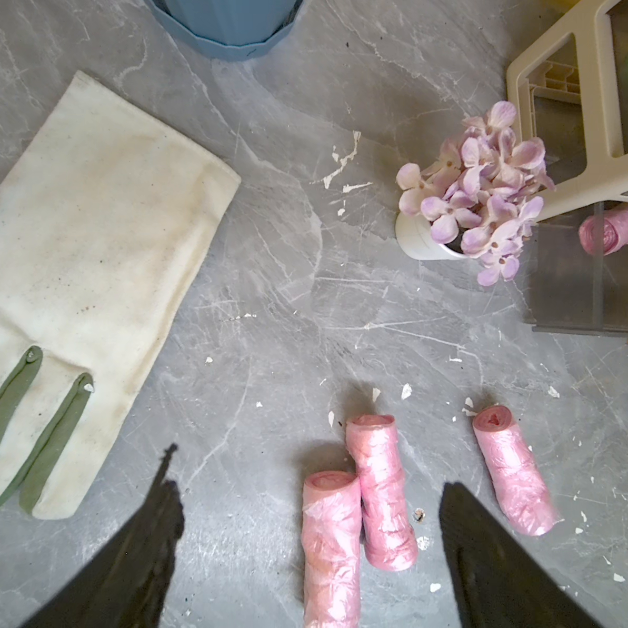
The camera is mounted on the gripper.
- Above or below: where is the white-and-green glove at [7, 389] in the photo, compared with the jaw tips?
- The white-and-green glove at [7, 389] appears above the jaw tips in the photo.
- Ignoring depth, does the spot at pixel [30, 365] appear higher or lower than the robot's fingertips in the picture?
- In the picture, the spot at pixel [30, 365] appears higher than the robot's fingertips.
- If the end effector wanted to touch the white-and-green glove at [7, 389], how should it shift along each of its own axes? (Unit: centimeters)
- Move 18.5 centimeters left, 5.5 centimeters down and 10.9 centimeters forward.
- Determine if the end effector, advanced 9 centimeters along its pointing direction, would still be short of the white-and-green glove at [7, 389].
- yes
